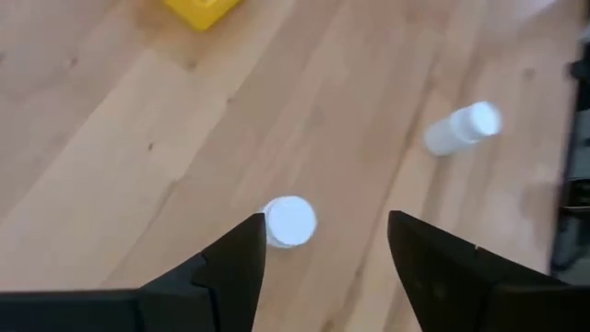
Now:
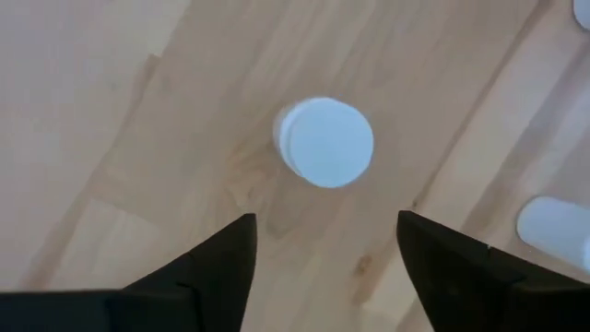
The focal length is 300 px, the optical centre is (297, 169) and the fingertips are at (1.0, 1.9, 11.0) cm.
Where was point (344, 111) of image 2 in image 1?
[297, 198]
